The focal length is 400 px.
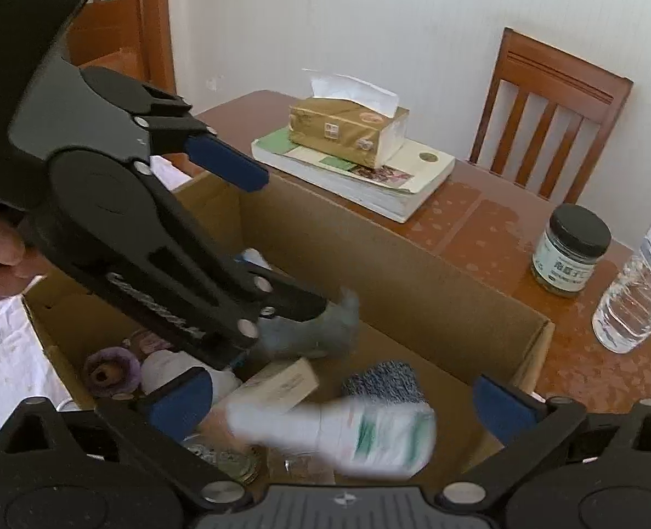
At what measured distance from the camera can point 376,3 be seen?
1136 millimetres

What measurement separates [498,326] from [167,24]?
2.13m

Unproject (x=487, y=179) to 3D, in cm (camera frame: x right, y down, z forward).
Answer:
(23.1, -12.4, 54.6)

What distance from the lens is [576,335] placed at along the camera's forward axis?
1.158 ft

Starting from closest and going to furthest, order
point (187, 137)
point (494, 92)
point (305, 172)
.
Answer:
1. point (187, 137)
2. point (305, 172)
3. point (494, 92)

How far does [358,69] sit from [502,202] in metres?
1.03

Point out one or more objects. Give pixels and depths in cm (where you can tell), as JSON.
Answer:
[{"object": "green label", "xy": [363, 438]}, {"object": "purple plush", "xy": [109, 370], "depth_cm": 26.3}]

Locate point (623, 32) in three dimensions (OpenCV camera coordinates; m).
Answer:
(0.751, -0.609, 0.712)

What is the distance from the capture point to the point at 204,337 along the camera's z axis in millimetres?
128

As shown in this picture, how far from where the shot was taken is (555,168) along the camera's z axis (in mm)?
1000

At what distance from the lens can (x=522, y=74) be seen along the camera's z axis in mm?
942

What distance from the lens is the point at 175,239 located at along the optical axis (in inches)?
5.25

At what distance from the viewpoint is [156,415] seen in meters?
0.09

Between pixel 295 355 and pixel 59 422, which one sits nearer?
pixel 59 422

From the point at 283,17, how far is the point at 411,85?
60.4 centimetres

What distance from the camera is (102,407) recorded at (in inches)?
2.95

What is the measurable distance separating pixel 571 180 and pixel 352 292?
3.187ft

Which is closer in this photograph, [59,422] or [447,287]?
[59,422]
